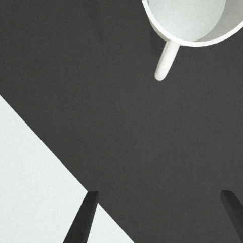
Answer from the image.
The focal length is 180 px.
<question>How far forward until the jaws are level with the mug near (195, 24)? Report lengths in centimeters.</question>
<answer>14</answer>
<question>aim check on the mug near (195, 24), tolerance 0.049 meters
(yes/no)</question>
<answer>no</answer>
